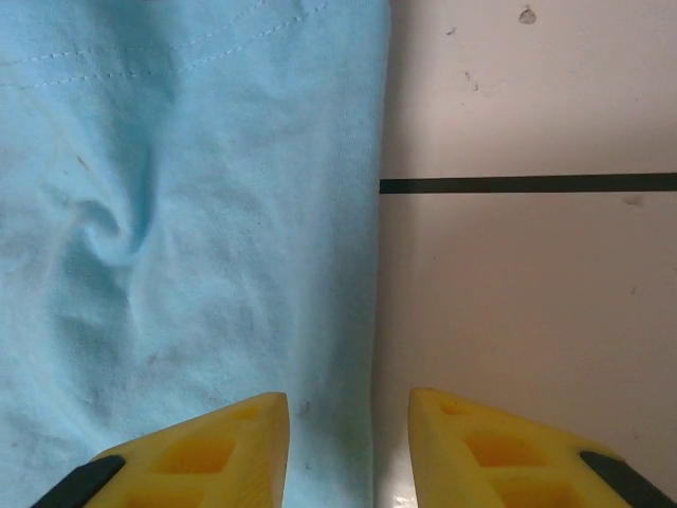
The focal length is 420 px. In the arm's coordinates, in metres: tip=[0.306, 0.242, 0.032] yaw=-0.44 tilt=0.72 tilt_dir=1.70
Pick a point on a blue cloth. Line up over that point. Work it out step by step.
Blue cloth: at (188, 143)
Spot straight below the gripper: (374, 397)
Gap right in the picture ~ -0.060 m
Gap up in the picture ~ 0.079 m
Picture right, in the arm's axes = (cos(yaw), sin(yaw)) = (cos(-0.44), sin(-0.44)) = (0.905, -0.426)
Picture up, in the arm's axes = (-sin(yaw), cos(yaw)) = (0.426, 0.905)
Move = gap right * picture right + gap up * picture up = -0.060 * (0.905, -0.426) + 0.079 * (0.426, 0.905) = (-0.021, 0.097) m
Target = tip + move = (0.306, 0.242) + (-0.021, 0.097) = (0.285, 0.339) m
Length of the move = sqrt((-0.021)**2 + 0.097**2) = 0.099 m
Lined up before moving (within 0.02 m)? 0.099 >= 0.02, so no
